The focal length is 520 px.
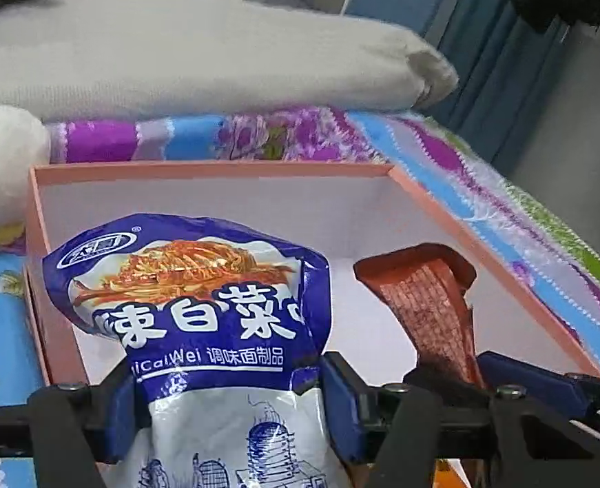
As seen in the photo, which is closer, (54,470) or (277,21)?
(54,470)

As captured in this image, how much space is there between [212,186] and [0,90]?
0.966 feet

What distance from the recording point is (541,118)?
2.199m

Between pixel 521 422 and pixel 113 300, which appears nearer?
pixel 521 422

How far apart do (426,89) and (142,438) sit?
3.652ft

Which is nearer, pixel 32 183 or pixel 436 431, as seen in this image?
pixel 436 431

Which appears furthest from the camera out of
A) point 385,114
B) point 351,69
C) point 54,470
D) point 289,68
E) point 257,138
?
point 385,114

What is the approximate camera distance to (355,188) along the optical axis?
1.556ft

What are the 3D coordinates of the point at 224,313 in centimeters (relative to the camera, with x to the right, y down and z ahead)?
(-2.1, 2.0, 14.3)

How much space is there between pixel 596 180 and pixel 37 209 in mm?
2314

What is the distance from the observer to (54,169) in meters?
0.304

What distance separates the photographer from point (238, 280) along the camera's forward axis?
0.156 meters

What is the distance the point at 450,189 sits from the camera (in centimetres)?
78.5

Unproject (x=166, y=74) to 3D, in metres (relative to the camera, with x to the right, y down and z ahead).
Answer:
(-0.165, -0.215, 0.611)

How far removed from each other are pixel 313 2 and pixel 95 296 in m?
2.066

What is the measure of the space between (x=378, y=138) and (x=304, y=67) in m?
0.169

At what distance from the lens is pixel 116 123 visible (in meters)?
0.497

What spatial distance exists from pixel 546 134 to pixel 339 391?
2434mm

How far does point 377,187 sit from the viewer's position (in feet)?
1.604

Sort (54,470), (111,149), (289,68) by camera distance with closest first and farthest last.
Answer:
1. (54,470)
2. (111,149)
3. (289,68)

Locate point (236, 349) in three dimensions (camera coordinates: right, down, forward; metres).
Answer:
(-0.016, 0.028, 0.133)

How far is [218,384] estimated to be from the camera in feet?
0.407

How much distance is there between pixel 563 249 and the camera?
31.18 inches
